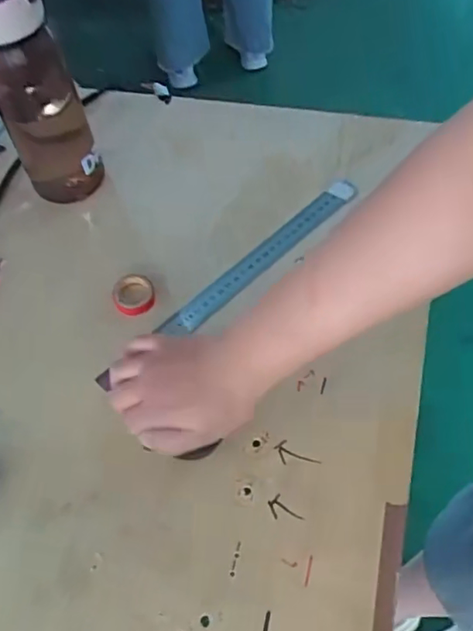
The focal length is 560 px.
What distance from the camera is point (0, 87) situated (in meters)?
0.515

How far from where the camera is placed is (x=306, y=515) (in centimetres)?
40.8

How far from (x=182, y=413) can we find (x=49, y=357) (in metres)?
0.184

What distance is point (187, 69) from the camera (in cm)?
194.8

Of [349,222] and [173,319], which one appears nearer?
[349,222]

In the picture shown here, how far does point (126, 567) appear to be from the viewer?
39.5 cm

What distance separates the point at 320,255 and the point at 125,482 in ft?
0.748

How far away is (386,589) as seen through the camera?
14.71 inches

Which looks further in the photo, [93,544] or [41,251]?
[41,251]

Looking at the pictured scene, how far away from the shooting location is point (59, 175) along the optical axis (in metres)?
0.588

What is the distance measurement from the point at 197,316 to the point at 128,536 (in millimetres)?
201

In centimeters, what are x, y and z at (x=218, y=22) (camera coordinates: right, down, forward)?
(-6.0, -98.2, 201.2)

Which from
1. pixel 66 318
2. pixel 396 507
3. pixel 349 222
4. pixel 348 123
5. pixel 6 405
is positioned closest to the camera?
pixel 349 222

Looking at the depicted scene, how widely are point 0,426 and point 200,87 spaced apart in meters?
1.788

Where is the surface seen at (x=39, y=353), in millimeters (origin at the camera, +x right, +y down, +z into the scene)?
(-182, 36, 523)

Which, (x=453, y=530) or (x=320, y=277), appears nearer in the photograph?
(x=320, y=277)

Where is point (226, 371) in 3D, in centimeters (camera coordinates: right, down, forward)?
(-0.7, 4.0, 39.2)

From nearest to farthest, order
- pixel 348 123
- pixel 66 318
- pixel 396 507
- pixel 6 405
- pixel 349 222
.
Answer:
1. pixel 349 222
2. pixel 396 507
3. pixel 6 405
4. pixel 66 318
5. pixel 348 123

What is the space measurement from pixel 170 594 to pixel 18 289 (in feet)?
1.071

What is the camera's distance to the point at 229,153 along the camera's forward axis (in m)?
0.638

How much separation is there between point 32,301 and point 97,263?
7.5 cm

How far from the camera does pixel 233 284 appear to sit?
53.3cm

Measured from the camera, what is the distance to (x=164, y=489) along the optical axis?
427mm
